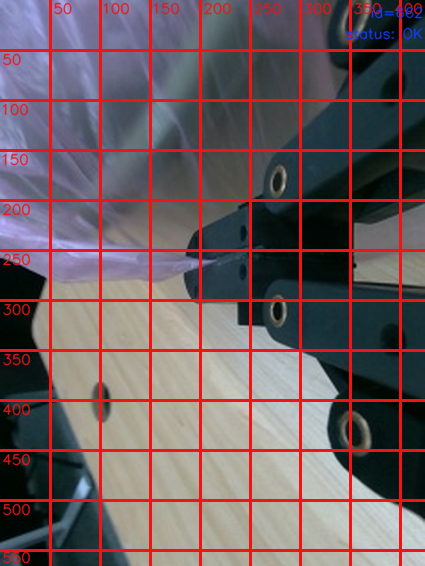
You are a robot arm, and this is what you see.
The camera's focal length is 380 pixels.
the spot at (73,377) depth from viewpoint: 0.523 metres
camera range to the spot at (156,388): 0.388 metres
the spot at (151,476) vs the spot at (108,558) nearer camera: the spot at (151,476)
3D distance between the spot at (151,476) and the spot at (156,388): 0.091 metres
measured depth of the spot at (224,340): 0.328 metres
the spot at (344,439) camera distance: 0.060 metres
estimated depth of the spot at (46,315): 0.607 metres
